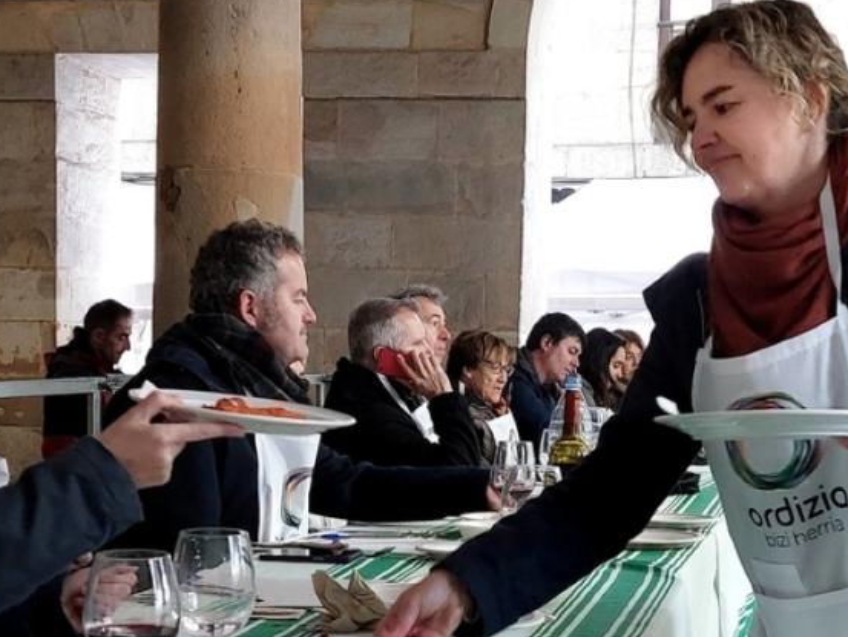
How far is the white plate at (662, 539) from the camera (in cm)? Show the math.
Opposite edges: (632, 539), (702, 539)
True size ≈ 15.6 cm
Size in pixels = 702 - 632 = 70 px
Focal length ≈ 1580 px
Distance from the camera = focal length · true size / size in pixels = 1580 · 15.6 / 70 = 352.1 cm
